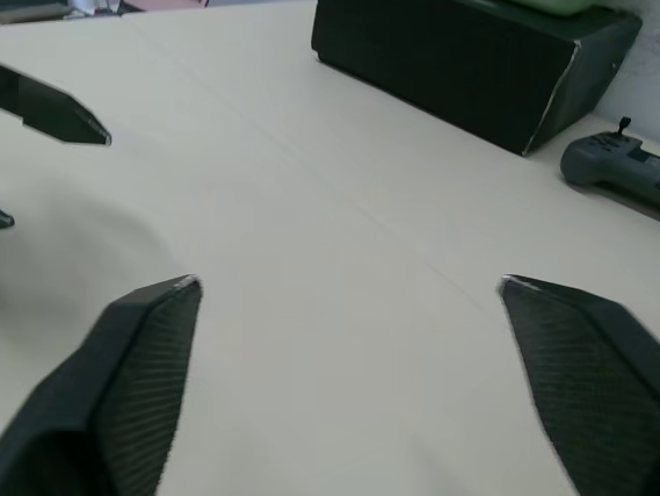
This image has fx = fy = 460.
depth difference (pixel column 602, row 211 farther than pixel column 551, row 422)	334 mm
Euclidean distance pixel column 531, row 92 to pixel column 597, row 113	229 mm
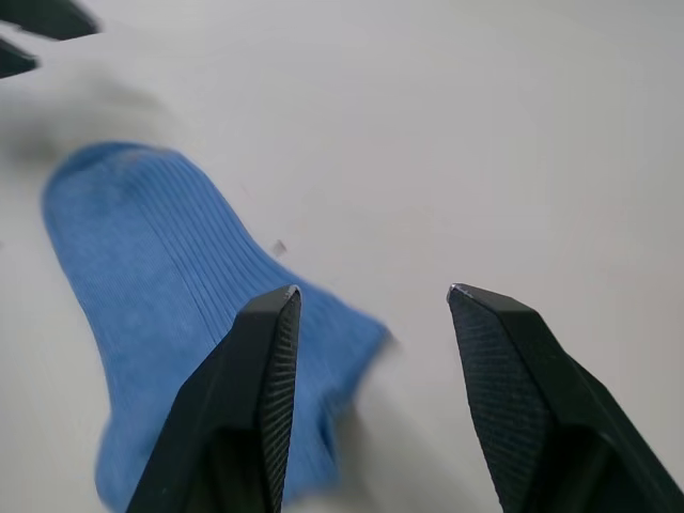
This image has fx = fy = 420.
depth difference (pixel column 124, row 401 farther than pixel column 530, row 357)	83 mm
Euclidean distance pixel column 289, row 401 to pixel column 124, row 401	101 mm
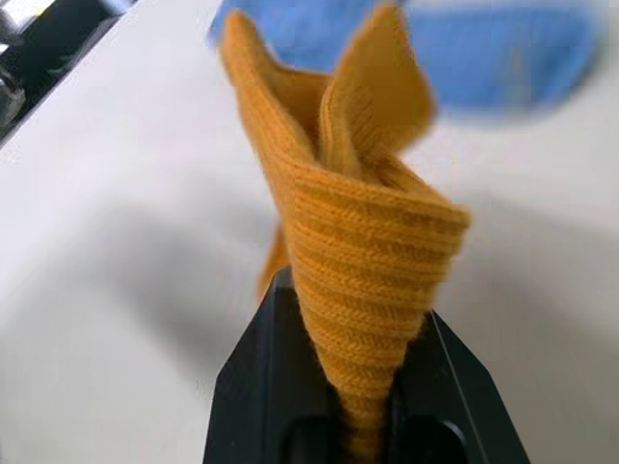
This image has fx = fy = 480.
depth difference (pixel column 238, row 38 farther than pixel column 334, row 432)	21 mm
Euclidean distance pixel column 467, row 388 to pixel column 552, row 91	198 mm
